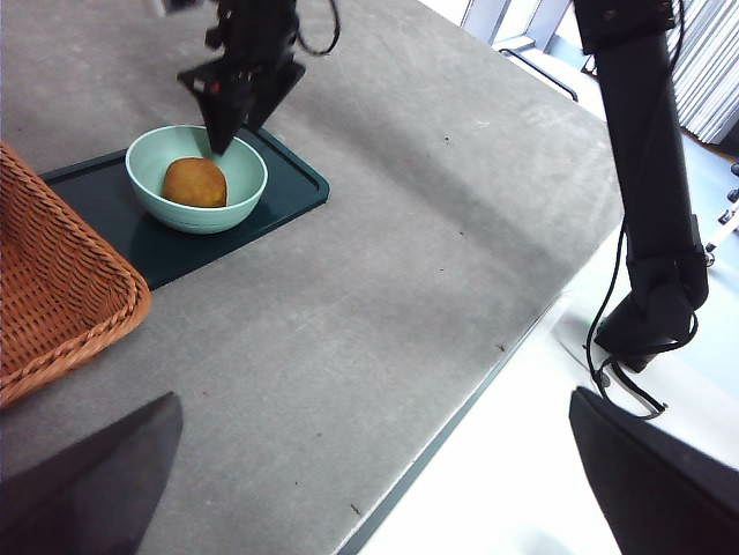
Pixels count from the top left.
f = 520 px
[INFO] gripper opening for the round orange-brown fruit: 5.3 centimetres
